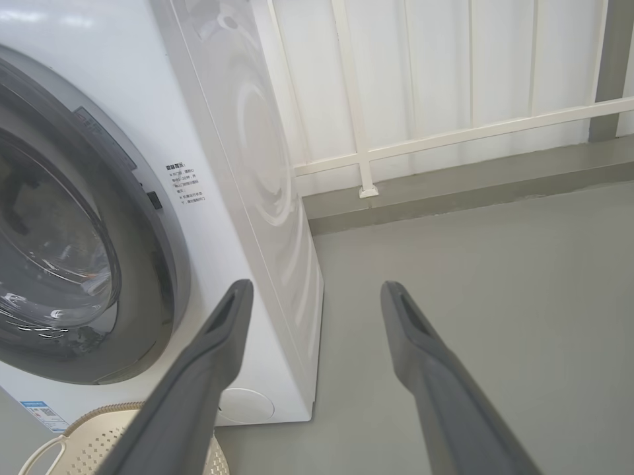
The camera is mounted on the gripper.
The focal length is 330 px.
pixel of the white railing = (x=477, y=129)
